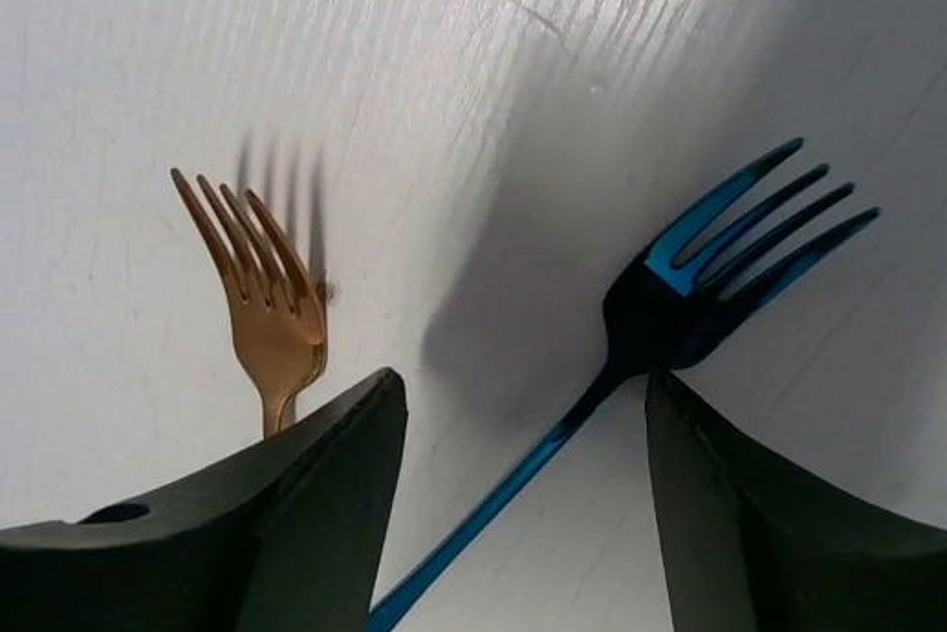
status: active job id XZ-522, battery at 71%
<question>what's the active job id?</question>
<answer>it's XZ-522</answer>
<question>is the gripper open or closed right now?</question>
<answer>the gripper is open, with a gap between its two fingers.</answer>
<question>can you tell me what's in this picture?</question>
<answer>two metallic forks, one copper-colored and one blue, lie on a white surface with dark gripper fingers reaching in from the bottom.</answer>
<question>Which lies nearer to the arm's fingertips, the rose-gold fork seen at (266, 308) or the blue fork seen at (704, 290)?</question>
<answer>The blue fork</answer>
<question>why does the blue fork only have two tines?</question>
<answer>it actually has four tines</answer>
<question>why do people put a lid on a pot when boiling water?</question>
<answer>a lid traps heat so the water boils faster.</answer>
